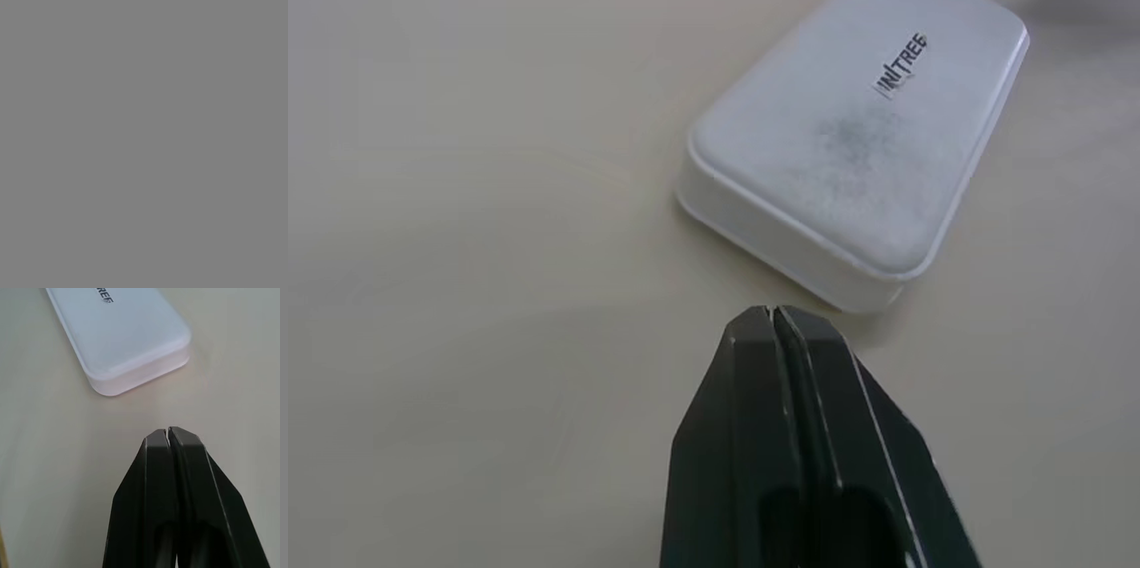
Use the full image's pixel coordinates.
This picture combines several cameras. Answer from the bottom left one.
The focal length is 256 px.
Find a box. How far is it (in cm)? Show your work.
Location: (115, 319)
Opposite edges: (66, 332), (157, 288)
Span in the image = √((157 - 66)² + (332 - 288)²) = 101 px
Real span ≈ 6.9 cm
Distance from the camera = focal length × real span / span in the image = 256 × 6.9 / 101 = 17.5 cm
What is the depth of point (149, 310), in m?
0.163
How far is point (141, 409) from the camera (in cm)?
15.9
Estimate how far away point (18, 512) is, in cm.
13.3
